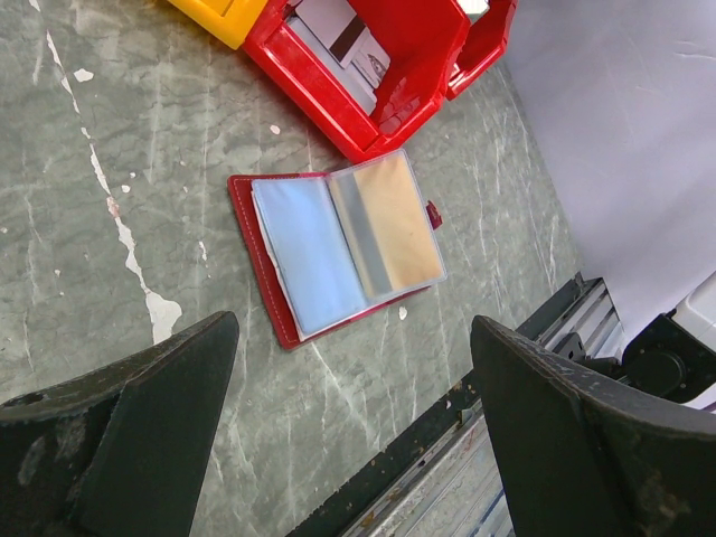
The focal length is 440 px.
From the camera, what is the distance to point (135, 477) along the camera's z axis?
0.085m

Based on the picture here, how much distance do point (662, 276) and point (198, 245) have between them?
648 mm

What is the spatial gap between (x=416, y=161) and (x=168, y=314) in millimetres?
267

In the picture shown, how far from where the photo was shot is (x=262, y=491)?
0.729 feet

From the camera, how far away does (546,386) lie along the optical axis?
9.1 cm

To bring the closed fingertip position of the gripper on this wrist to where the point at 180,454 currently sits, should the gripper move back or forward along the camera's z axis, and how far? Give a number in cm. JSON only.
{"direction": "back", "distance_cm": 4.3}

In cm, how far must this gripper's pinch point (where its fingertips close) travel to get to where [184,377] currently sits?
6.1

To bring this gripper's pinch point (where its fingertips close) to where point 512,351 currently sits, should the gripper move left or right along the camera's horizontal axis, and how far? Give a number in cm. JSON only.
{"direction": "right", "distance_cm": 3.8}

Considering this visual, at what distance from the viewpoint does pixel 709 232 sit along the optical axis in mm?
567

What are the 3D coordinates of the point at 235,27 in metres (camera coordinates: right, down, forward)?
(-0.068, -0.137, 0.243)

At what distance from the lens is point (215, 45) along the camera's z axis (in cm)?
27.5

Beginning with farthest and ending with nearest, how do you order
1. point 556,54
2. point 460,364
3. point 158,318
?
1. point 556,54
2. point 460,364
3. point 158,318

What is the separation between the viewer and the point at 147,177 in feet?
0.734

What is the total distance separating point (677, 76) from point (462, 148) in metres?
0.320

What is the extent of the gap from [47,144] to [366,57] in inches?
10.22

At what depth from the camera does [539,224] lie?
564 millimetres

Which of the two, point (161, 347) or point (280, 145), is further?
point (280, 145)

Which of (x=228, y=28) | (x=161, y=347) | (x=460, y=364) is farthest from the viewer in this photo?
(x=460, y=364)

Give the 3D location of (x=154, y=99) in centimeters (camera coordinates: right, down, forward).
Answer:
(-11.1, -9.4, 23.8)

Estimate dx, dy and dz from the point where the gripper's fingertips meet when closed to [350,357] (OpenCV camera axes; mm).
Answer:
(-5, 37, 137)

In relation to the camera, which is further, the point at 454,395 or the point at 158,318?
the point at 454,395

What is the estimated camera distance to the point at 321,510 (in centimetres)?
24.9

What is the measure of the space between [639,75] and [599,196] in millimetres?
163

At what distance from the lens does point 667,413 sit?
0.071 meters

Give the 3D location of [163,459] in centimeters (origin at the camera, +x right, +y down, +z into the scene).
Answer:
(-4.3, 4.2, 9.6)

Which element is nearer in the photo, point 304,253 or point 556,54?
point 304,253

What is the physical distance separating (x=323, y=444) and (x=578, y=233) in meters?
0.574
